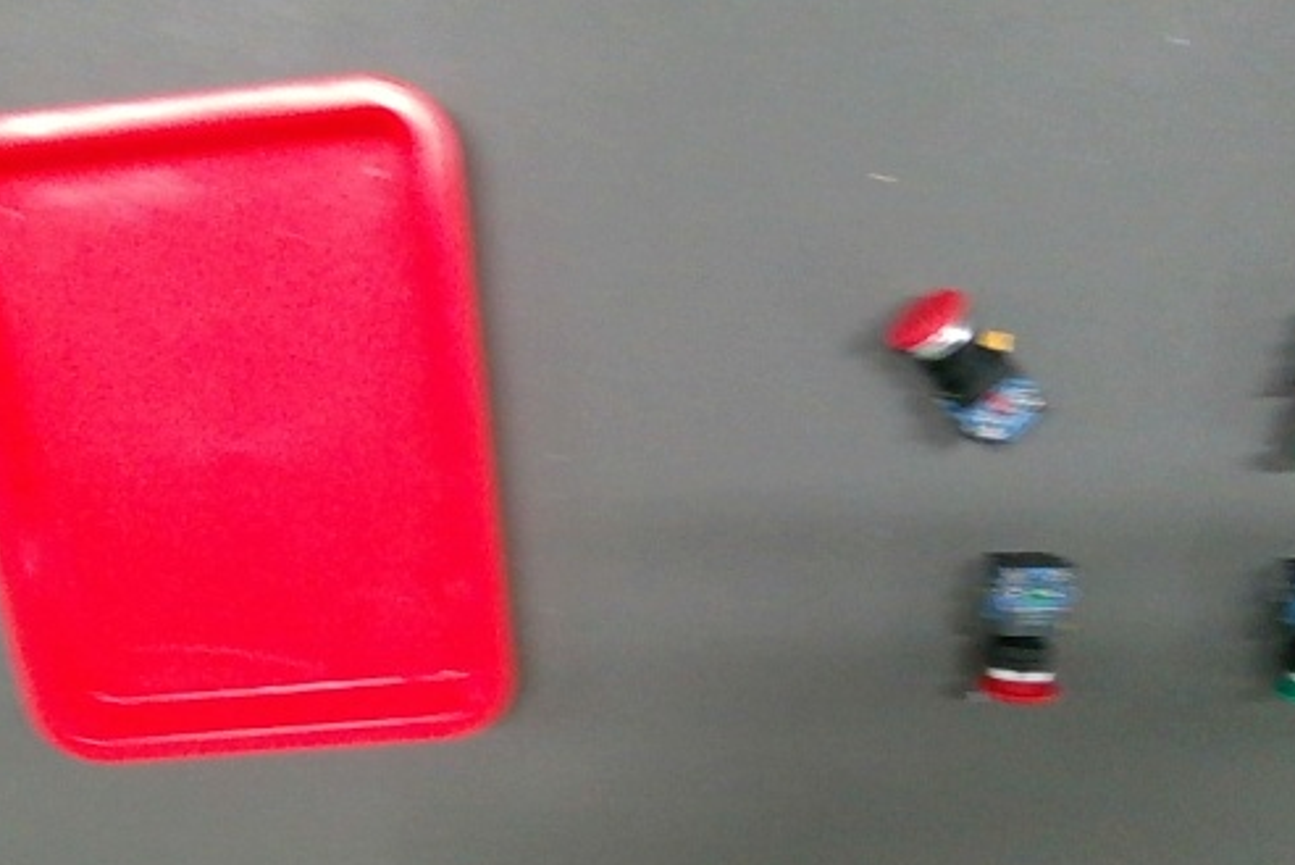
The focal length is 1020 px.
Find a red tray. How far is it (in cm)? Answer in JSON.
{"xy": [221, 416], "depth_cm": 53.6}
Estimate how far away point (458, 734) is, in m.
0.560
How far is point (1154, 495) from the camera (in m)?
0.540
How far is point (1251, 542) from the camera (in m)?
0.548
